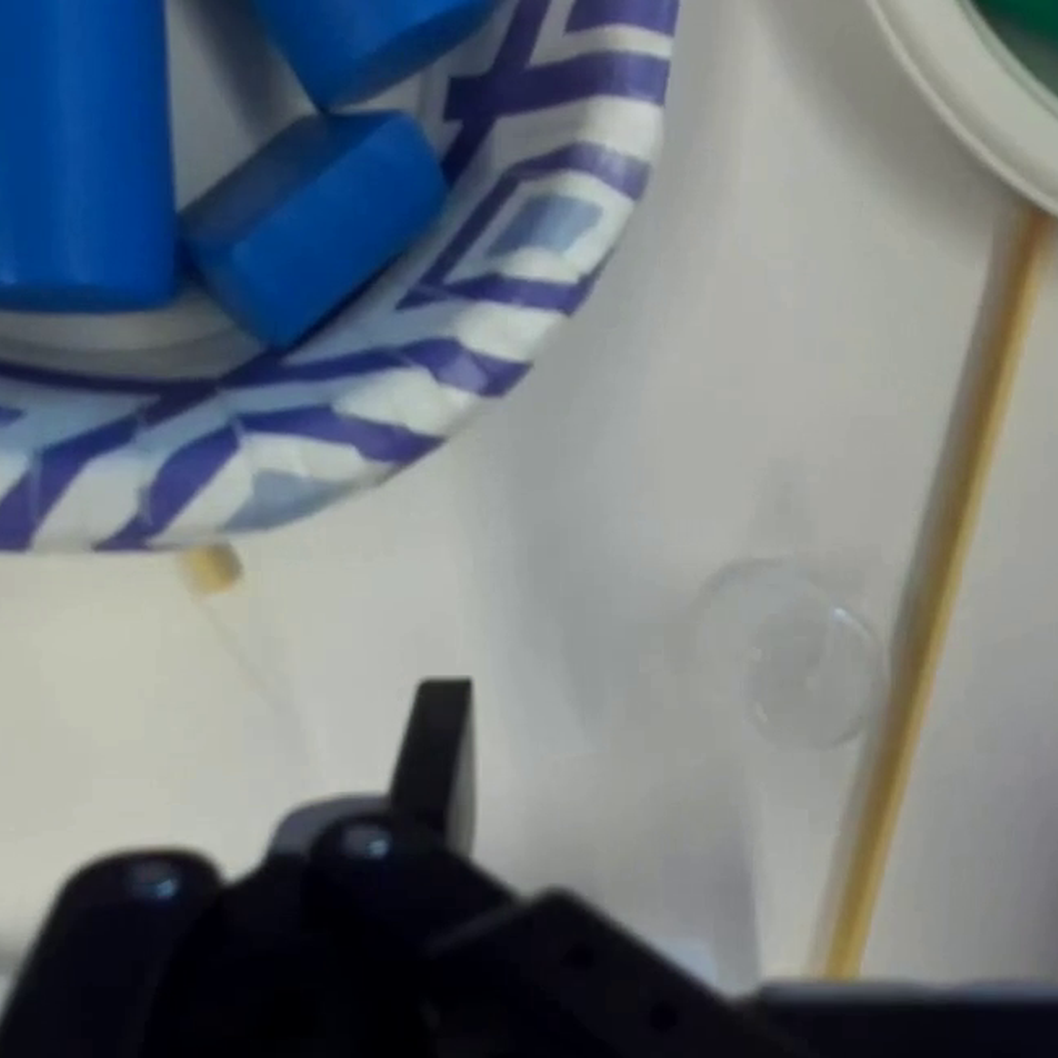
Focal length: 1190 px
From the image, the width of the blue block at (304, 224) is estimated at 3.4 cm.
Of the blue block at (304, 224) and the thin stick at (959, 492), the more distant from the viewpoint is the thin stick.
